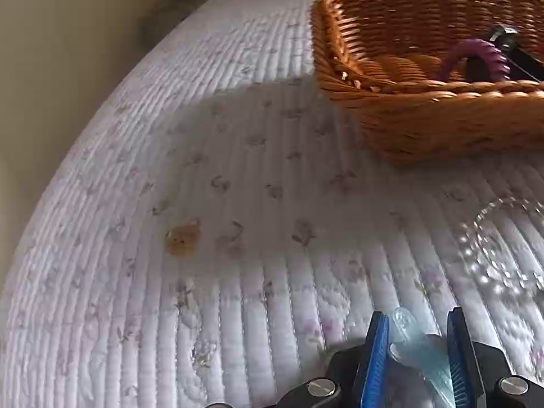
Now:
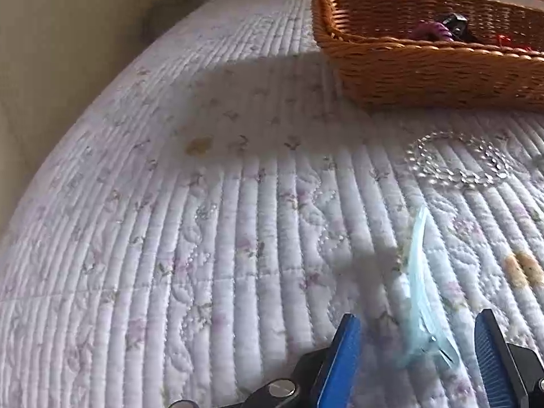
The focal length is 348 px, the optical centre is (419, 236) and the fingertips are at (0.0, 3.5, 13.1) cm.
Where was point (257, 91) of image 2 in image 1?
[251, 139]
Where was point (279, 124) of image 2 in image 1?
[283, 199]
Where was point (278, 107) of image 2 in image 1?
[279, 167]
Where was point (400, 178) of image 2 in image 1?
[457, 289]
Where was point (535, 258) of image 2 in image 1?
out of view
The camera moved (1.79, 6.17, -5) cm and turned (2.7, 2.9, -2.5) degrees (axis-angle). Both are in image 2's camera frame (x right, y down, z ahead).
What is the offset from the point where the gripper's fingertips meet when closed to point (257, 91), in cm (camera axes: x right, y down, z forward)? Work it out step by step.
Same point in image 1: (251, 139)
Lens distortion: too large to triangulate
Depth by eye ≈ 24.2 cm
Right of the camera ≈ -13.2 cm
Down from the camera ≈ -11.8 cm
From the fingertips = (right, down, depth) - fingertips = (-13.2, -11.8, 24.2) - (0.0, 3.5, 13.1) = (-13.2, -15.3, 11.1) cm
Would closing now pinch that exact spot? no
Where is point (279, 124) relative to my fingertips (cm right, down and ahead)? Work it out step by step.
Same point in image 1: (283, 199)
Lens distortion: too large to triangulate
Depth by eye ≈ 21.4 cm
Right of the camera ≈ -9.5 cm
Down from the camera ≈ -7.7 cm
From the fingertips = (right, down, depth) - fingertips = (-9.5, -7.7, 21.4) - (0.0, 3.5, 13.1) = (-9.5, -11.2, 8.3) cm
Would closing now pinch that exact spot? no
